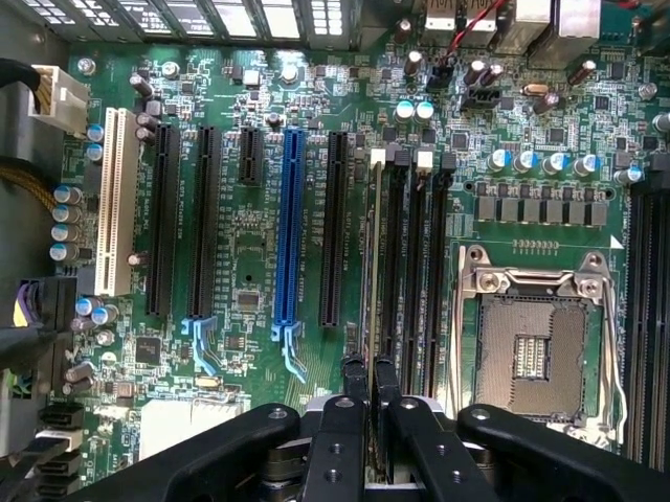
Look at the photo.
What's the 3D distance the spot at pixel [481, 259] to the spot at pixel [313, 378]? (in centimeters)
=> 9.7 cm
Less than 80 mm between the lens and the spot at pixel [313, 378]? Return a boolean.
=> False
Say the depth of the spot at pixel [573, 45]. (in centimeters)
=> 17.3 cm
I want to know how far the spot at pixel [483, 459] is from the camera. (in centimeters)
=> 9.8 cm
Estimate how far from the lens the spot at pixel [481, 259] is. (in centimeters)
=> 19.4 cm
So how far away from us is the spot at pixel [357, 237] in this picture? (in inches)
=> 7.7 in
